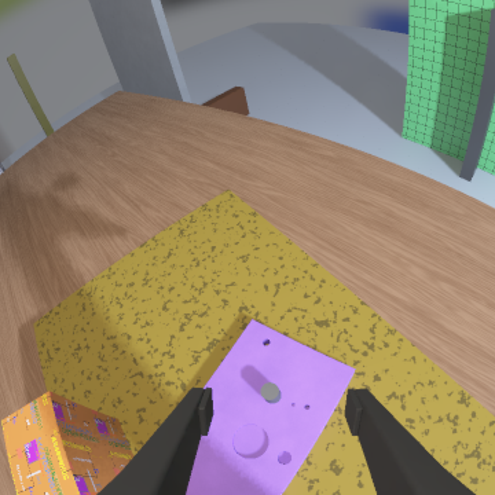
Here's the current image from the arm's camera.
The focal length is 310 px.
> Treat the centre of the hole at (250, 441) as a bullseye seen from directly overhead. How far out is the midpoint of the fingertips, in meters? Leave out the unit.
0.056
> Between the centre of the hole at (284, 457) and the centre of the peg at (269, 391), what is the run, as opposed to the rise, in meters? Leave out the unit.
0.068
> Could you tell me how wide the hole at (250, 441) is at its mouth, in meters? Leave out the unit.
0.037
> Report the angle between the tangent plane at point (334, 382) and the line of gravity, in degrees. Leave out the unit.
90
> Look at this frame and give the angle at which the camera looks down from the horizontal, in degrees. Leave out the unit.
48
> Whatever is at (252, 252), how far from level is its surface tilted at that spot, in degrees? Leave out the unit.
0
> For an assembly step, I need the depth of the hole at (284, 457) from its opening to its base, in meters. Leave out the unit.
0.007
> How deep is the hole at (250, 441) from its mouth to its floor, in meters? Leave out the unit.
0.004
